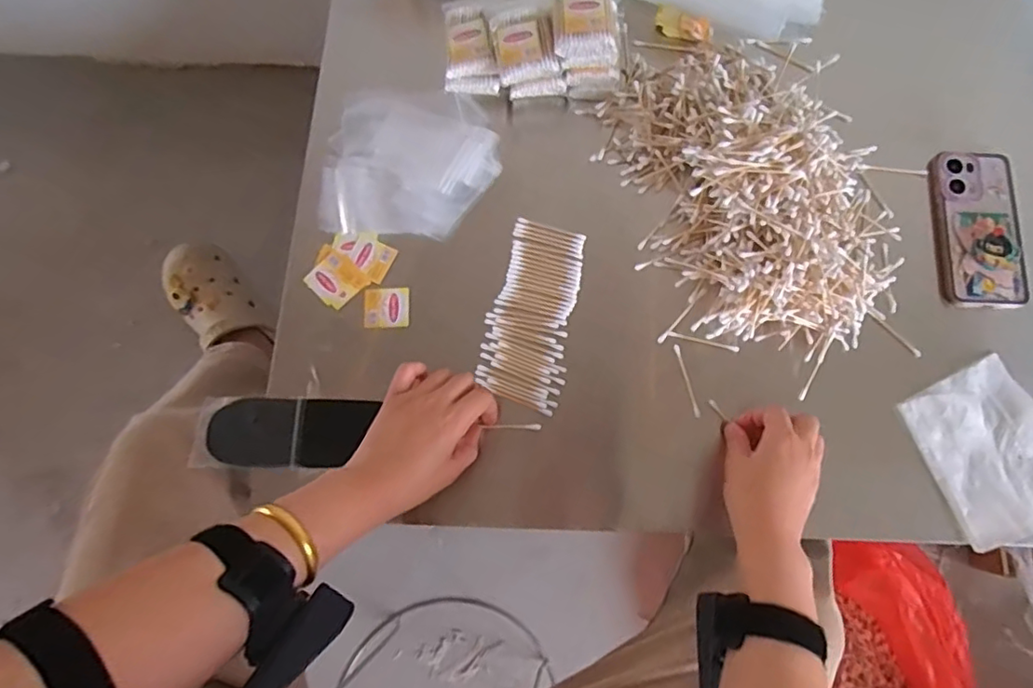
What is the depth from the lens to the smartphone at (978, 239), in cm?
57.8
